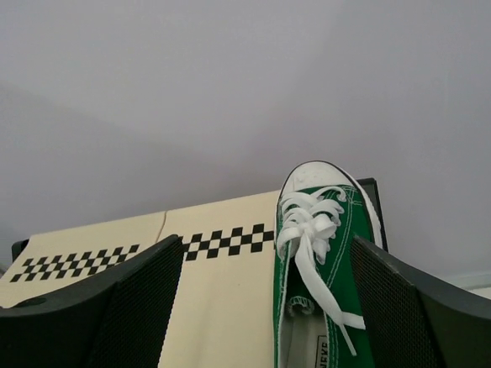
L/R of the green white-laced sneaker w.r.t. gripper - Right.
